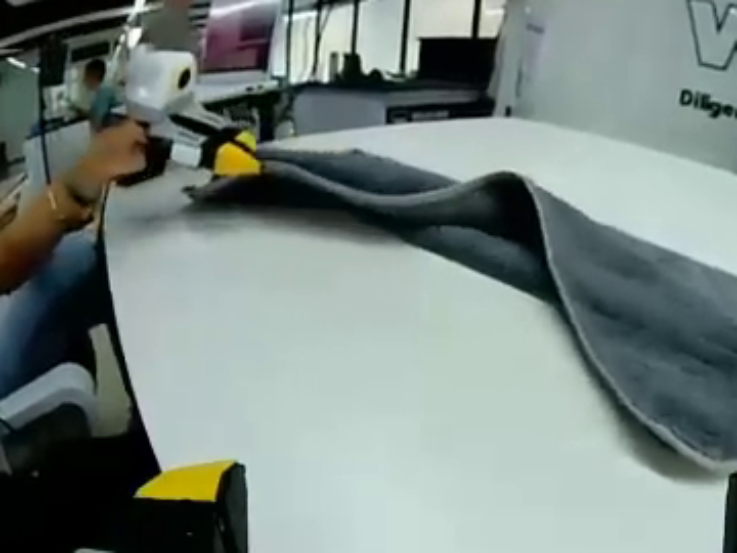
Prompt: Do you think the point at <592, 433> or the point at <615, 64> is closer to the camera?
Response: the point at <592, 433>

Prompt: Give an estimate of the distance between the point at <373, 332> and the point at <482, 29>.
Response: 4219mm

Prompt: Of the point at <482, 29> and the point at <293, 404>, is the latter farther from the camera? Yes or no?
Response: no

Prompt: What's the distance to the point at <414, 115> from the camera position?
Response: 2542mm

Prompt: How far away does the point at <234, 3> sit from the point where this was shot?
Response: 762mm

Prompt: From this vantage point, how far off is the point at <373, 332>?
Response: 273mm

